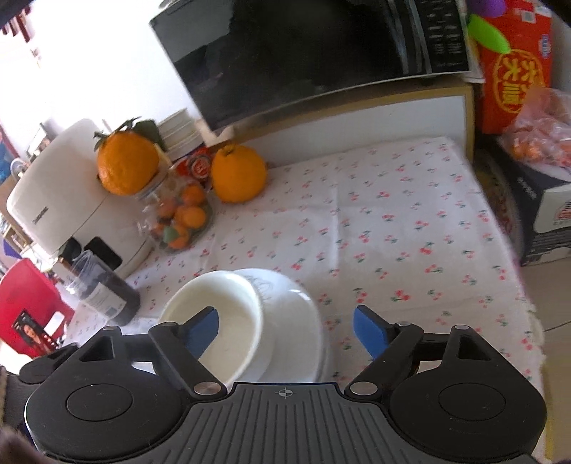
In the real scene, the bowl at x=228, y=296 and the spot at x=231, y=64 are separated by 0.332 metres, point to point.
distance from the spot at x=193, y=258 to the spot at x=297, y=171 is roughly 0.229 metres
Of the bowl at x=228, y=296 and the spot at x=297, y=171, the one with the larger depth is the spot at x=297, y=171.
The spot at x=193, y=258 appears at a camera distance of 0.392 metres.
